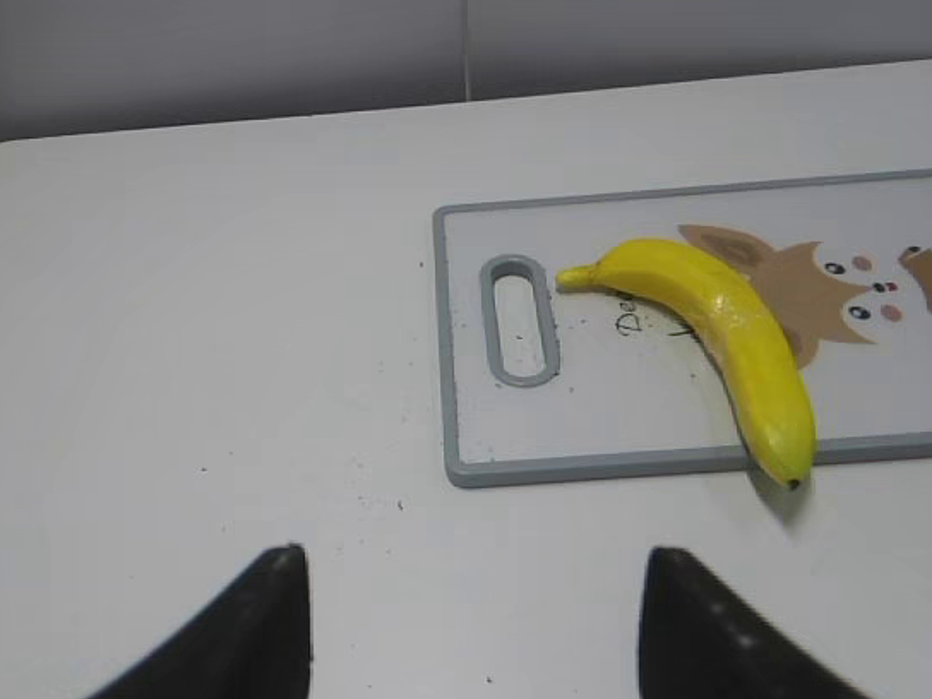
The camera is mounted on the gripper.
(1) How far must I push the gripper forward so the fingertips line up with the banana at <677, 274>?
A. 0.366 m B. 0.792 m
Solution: A.
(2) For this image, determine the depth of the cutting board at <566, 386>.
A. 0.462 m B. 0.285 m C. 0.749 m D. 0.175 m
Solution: A.
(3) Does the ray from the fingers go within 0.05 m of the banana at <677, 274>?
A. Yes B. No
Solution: B.
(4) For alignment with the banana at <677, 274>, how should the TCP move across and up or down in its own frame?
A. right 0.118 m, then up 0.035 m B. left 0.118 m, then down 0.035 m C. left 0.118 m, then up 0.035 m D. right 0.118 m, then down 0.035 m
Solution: D.
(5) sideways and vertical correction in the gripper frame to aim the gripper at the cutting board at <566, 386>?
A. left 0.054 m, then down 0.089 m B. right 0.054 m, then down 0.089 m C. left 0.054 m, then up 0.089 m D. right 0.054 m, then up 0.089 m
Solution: B.
